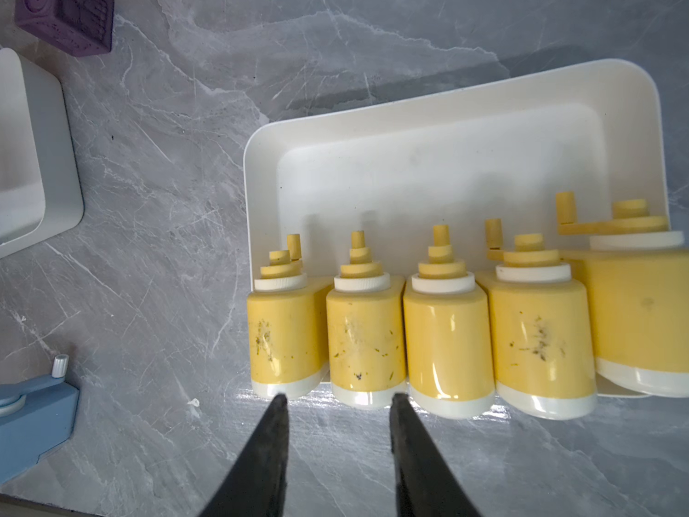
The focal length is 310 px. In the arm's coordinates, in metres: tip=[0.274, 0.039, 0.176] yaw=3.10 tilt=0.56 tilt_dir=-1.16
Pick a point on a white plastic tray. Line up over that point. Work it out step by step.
White plastic tray: at (458, 157)
Going straight down, the gripper lands at: (379, 337)
Offset right in the picture ≈ 0.049 m
Offset up in the picture ≈ 0.113 m
Picture right, in the arm's axes = (cos(yaw), sin(yaw)) = (cos(3.10), sin(3.10)) = (-0.999, 0.042)
Picture up, in the arm's axes = (-sin(yaw), cos(yaw)) = (-0.042, -0.999)
Move = offset right × picture right + offset up × picture up = 0.049 × (-0.999, 0.042) + 0.113 × (-0.042, -0.999) = (-0.054, -0.111) m
New position = tip + move = (0.274, 0.039) + (-0.054, -0.111) = (0.220, -0.072) m
Length of the move = √((-0.054)² + (-0.111)²) = 0.123 m
Lined up to begin with (within 0.02 m)? 0.123 ≥ 0.02, so no
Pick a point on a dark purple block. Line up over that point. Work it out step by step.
Dark purple block: at (63, 8)
Going straight down, the gripper lands at: (379, 337)
Offset right in the picture ≈ -0.313 m
Offset up in the picture ≈ 0.257 m
Picture right, in the arm's axes = (cos(yaw), sin(yaw)) = (cos(3.10), sin(3.10)) = (-0.999, 0.042)
Picture up, in the arm's axes = (-sin(yaw), cos(yaw)) = (-0.042, -0.999)
Move = offset right × picture right + offset up × picture up = -0.313 × (-0.999, 0.042) + 0.257 × (-0.042, -0.999) = (0.302, -0.270) m
New position = tip + move = (0.274, 0.039) + (0.302, -0.270) = (0.576, -0.231) m
Length of the move = √(0.302² + (-0.270)²) = 0.405 m
Lined up to begin with (within 0.02 m)? 0.405 ≥ 0.02, so no
